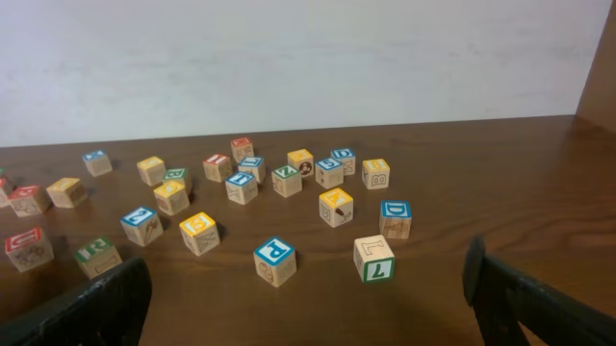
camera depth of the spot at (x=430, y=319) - 10.4 inches
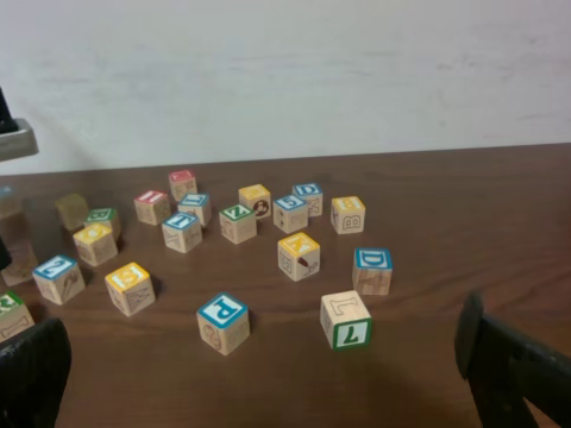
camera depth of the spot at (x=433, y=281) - 14.7 inches
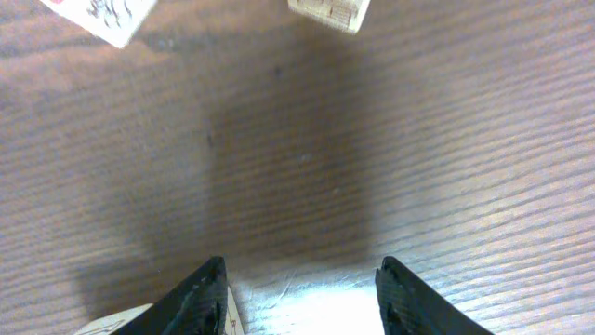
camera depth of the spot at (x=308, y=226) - 4.7 inches
